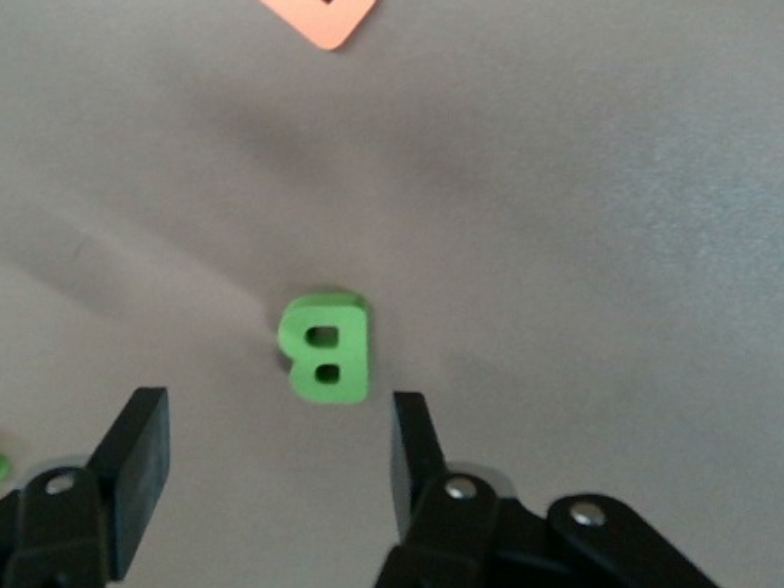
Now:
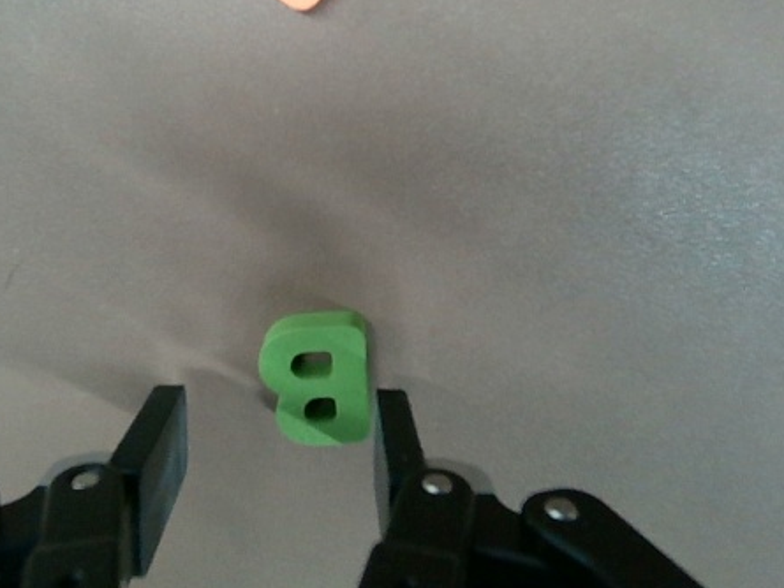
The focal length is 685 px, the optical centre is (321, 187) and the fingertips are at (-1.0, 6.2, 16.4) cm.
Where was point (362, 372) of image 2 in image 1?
[364, 345]
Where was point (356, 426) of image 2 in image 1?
[358, 390]
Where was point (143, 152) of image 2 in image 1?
[192, 155]
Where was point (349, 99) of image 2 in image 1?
[365, 120]
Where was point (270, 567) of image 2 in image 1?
[279, 503]
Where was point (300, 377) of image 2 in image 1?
[311, 346]
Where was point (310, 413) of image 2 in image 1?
[319, 376]
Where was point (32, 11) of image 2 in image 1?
[108, 37]
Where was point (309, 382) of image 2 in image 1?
[319, 351]
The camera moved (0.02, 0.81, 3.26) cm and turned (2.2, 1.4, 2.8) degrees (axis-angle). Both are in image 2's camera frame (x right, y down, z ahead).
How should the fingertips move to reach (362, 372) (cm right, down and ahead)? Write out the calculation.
Match in image 1: (364, 345)
Lens distortion: small
Corrected for the turn = (364, 345) rotated by (-2.2, -1.4, -2.8) degrees = (356, 371)
Parallax in x = 356 - 362 = -6 px, too small to triangulate
Estimated depth: about 15.9 cm
Right of the camera = (x - centre x) * depth / focal length = (362 - 321) * 15.9 / 685 = 1.0 cm
Down from the camera = (y - centre y) * depth / focal length = (372 - 187) * 15.9 / 685 = 4.3 cm
Offset = (right, down, depth) - fingertips = (1.0, 4.3, 15.9) - (-1.0, 6.2, 16.4) = (2.0, -1.9, -0.5) cm
Between the fingers? no
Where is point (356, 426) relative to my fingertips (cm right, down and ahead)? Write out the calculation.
Match in image 1: (358, 390)
Lens distortion: small, but the shift is too small to rely on once the turn is undone
Estimated depth: about 16.3 cm
Right of the camera = (x - centre x) * depth / focal length = (356 - 321) * 16.3 / 685 = 0.8 cm
Down from the camera = (y - centre y) * depth / focal length = (426 - 187) * 16.3 / 685 = 5.7 cm
Offset = (right, down, depth) - fingertips = (0.8, 5.7, 16.3) - (-1.0, 6.2, 16.4) = (1.8, -0.5, -0.1) cm
Between the fingers? yes
